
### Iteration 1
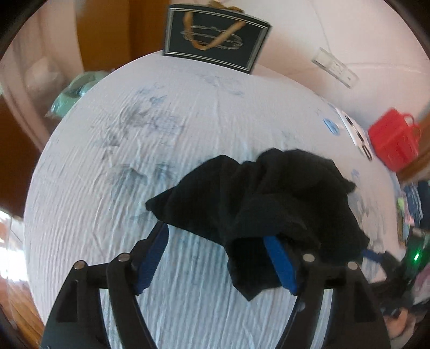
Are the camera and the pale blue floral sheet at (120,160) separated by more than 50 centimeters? nope
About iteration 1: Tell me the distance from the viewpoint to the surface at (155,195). about 21.0 centimeters

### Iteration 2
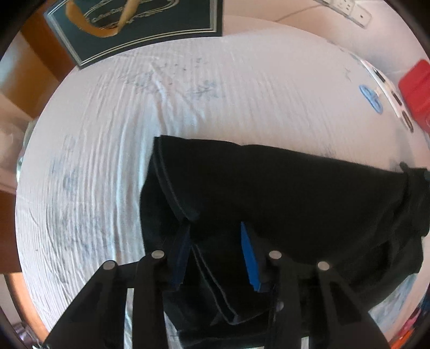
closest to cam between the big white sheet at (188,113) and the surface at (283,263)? the surface at (283,263)
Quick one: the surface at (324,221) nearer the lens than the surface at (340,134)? yep
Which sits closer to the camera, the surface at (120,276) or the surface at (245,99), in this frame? the surface at (120,276)
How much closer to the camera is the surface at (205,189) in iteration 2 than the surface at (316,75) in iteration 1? 38.7 centimeters
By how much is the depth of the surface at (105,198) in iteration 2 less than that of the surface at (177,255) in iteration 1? 6.3 centimeters
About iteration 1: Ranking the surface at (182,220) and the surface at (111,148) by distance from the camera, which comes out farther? the surface at (111,148)
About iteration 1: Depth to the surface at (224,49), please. about 32.7 centimeters
